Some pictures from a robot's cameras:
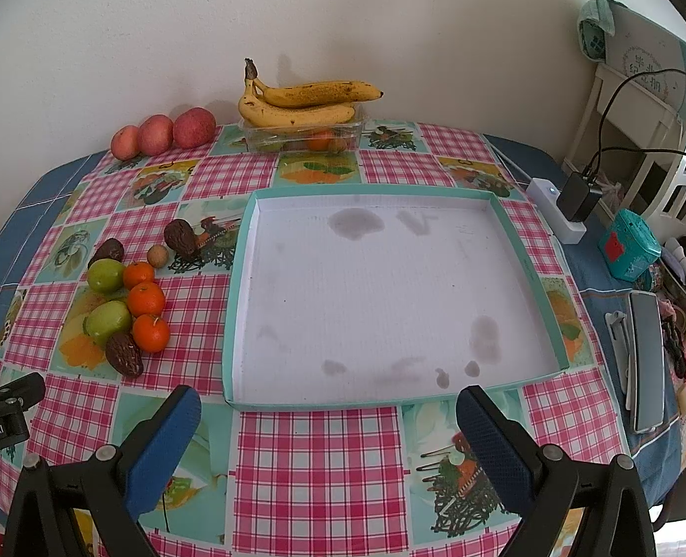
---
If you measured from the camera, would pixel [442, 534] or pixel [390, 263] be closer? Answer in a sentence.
Between pixel [442, 534] and pixel [390, 263], the one that comes first in depth is pixel [442, 534].

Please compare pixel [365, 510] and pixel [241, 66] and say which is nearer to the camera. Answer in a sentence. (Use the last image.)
Comparing pixel [365, 510] with pixel [241, 66], the nearer to the camera is pixel [365, 510].

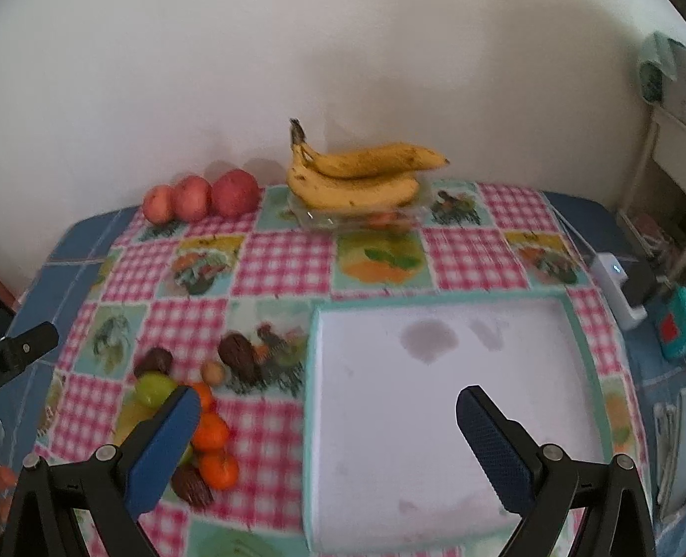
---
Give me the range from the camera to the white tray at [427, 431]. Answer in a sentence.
The white tray at [427, 431] is at a depth of 241 mm.

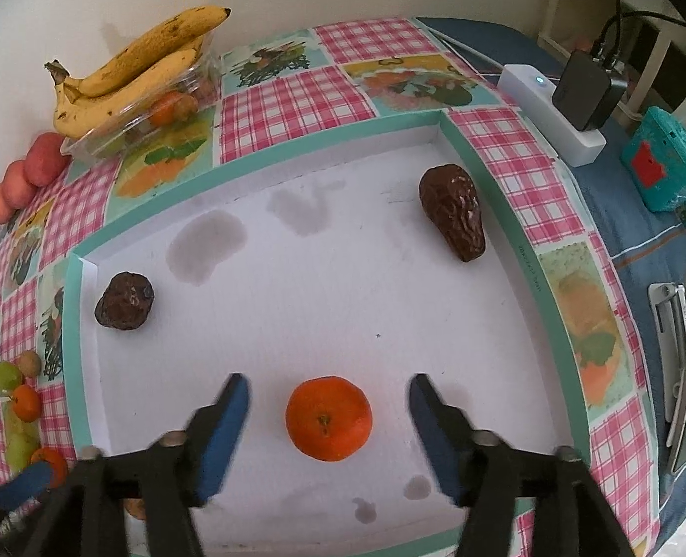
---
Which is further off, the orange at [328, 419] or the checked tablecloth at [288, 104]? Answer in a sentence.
Of the orange at [328, 419] and the checked tablecloth at [288, 104], the more distant from the viewpoint is the checked tablecloth.

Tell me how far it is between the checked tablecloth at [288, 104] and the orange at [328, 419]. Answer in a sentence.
Measured in 3D, the distance from the checked tablecloth at [288, 104] to the orange at [328, 419] is 242 mm.

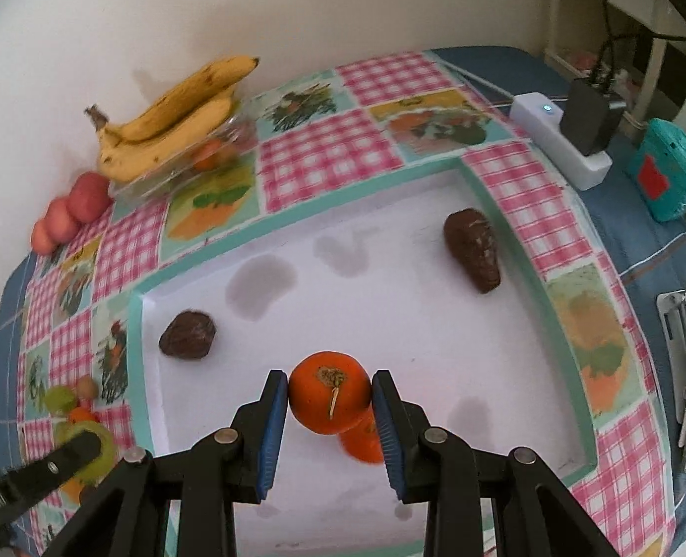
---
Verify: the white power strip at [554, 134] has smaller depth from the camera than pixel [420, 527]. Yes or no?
No

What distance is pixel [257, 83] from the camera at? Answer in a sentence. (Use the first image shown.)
Along the camera's viewing axis, pixel [257, 83] is 387 mm out.

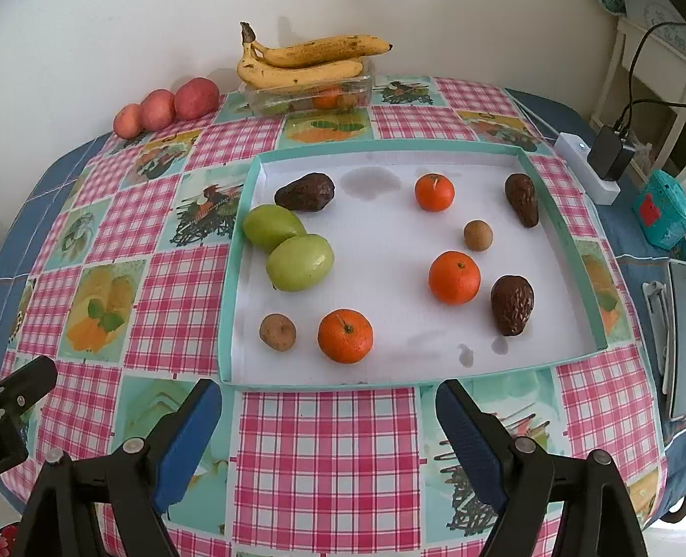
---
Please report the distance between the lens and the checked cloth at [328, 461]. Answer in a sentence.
Looking through the camera, the checked cloth at [328, 461] is about 173 mm away.

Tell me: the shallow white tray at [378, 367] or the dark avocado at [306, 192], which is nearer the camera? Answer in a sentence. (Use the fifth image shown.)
Out of the shallow white tray at [378, 367] and the dark avocado at [306, 192], closest to the camera is the shallow white tray.

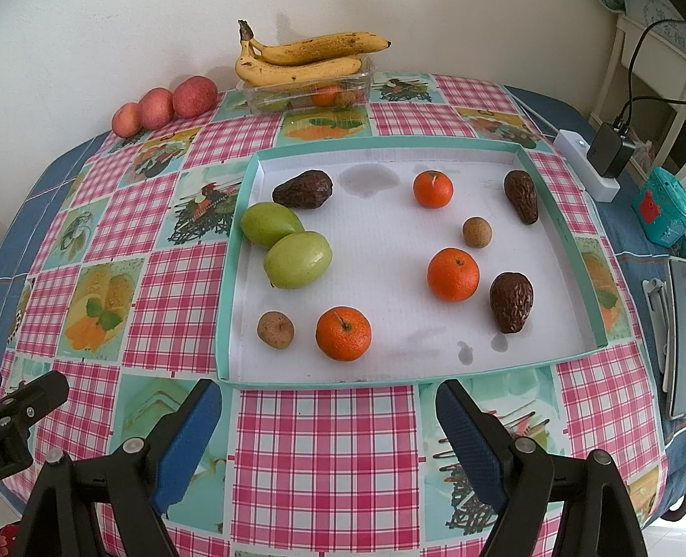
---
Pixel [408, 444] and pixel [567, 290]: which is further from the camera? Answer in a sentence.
Of pixel [408, 444] and pixel [567, 290], the one farther from the camera is pixel [567, 290].

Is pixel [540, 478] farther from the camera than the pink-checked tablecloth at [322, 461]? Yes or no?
No

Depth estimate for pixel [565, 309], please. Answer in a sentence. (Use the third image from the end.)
Pixel [565, 309] lies at roughly 175 mm from the camera.

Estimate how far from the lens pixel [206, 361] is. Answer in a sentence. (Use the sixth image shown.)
Pixel [206, 361] sits 215 mm from the camera.

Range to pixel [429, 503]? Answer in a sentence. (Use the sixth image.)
The z-distance from the camera to pixel [429, 503] is 150 mm.

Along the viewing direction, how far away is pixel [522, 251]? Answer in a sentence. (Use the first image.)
The distance between the lens and pixel [522, 251] is 296 mm.

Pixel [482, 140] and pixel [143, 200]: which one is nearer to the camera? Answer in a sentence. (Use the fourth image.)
Comparing how far pixel [482, 140] and pixel [143, 200] are from the camera, the nearer is pixel [482, 140].

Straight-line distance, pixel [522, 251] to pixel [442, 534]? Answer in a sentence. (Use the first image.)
A straight line from pixel [522, 251] to pixel [442, 534] would be 286 mm long.

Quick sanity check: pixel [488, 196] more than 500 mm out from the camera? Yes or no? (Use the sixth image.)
No

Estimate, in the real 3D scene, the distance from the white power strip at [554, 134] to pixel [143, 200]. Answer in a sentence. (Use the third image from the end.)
The actual distance between the white power strip at [554, 134] and pixel [143, 200] is close to 481 mm.

